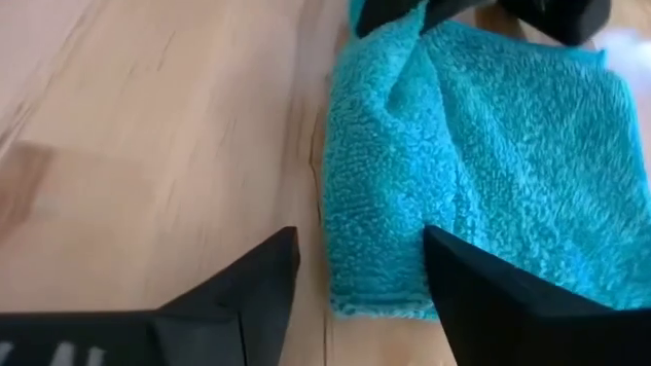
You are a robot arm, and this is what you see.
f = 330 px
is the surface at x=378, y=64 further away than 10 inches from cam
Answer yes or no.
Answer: No.
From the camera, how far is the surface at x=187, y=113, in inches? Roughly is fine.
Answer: 5 inches.
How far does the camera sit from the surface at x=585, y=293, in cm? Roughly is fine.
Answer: 11 centimetres.
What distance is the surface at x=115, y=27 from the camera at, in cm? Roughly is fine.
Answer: 12 centimetres.
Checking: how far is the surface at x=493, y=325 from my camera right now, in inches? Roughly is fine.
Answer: 3 inches.
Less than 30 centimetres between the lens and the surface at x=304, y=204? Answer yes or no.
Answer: Yes.
